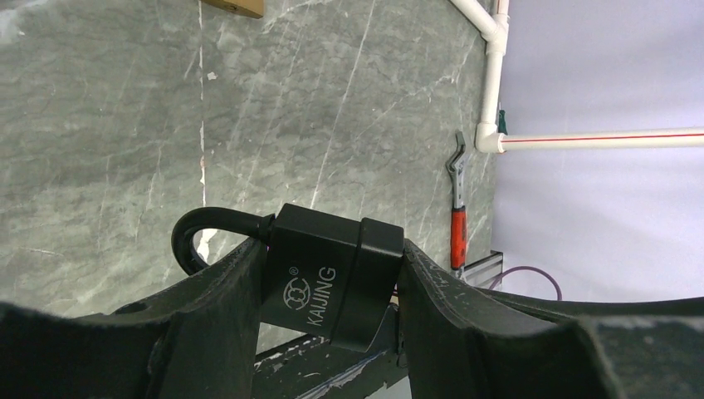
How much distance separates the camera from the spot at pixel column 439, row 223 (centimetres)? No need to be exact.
58 centimetres
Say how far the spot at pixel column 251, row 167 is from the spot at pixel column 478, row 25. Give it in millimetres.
474 millimetres
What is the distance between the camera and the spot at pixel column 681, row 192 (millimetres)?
569 millimetres
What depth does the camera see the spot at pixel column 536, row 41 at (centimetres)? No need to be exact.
70 centimetres
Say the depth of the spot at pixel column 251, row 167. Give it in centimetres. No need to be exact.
32 centimetres
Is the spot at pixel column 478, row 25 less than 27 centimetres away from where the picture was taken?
nope
